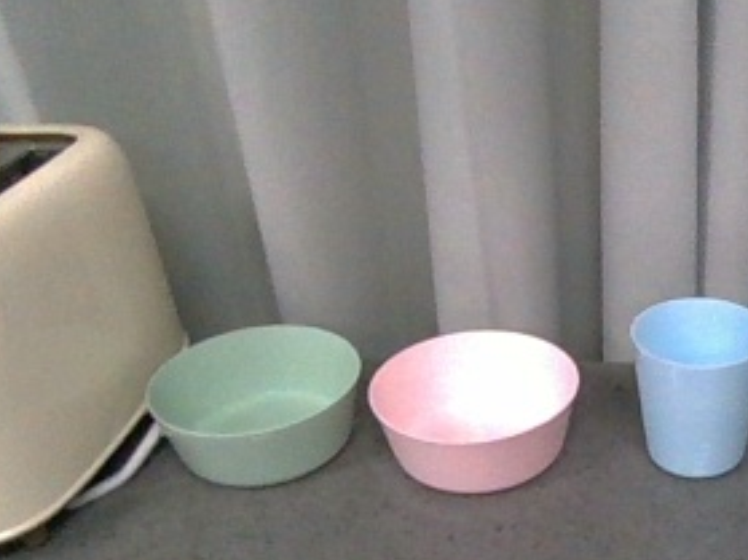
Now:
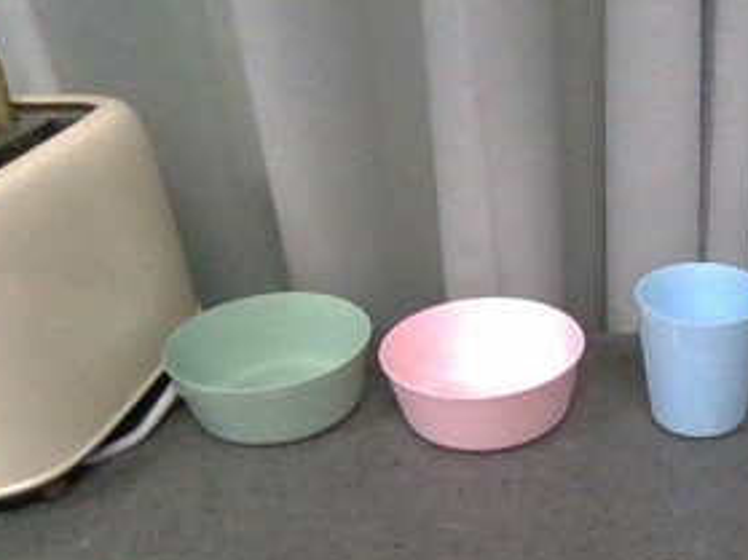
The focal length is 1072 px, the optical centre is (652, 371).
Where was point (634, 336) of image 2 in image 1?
[630, 369]
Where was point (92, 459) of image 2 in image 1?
[74, 504]
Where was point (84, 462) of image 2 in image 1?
[66, 508]
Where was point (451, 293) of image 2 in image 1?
[443, 323]
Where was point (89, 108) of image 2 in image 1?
[70, 139]
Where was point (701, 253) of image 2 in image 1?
[698, 281]
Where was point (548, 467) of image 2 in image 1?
[542, 509]
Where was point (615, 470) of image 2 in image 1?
[611, 512]
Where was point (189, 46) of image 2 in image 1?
[171, 72]
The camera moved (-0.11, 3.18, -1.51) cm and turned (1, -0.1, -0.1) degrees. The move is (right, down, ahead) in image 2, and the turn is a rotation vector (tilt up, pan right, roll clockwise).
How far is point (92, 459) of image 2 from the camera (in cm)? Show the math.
Match in image 1: (74, 504)
Lens distortion: small
Corrected for the turn = (74, 504) rotated by (-1, 0.1, 0.1) degrees = (75, 522)
Disparity in y = 522 - 459 = 63 px
Pixels from centre = 522 - 371 = 151 px
Depth = (focal length · move down - pixels from centre · move ahead) / disparity = (1072 · 3.18 - 151 · (-1.51)) / 63 = (3408.96 - (-228.01)) / 63 = 3636.97 / 63 = 57.7 cm
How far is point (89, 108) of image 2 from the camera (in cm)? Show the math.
Match in image 1: (70, 139)
Lens distortion: small
Corrected for the turn = (70, 139) rotated by (-1, 0.1, 0.1) degrees = (75, 158)
Disparity in y = 158 - 108 = 50 px
Pixels from centre = 158 - 371 = -213 px
Depth = (focal length · move down - pixels from centre · move ahead) / disparity = (1072 · 3.18 - (-213) · (-1.51)) / 50 = (3408.96 - 321.63) / 50 = 3087.33 / 50 = 61.7 cm
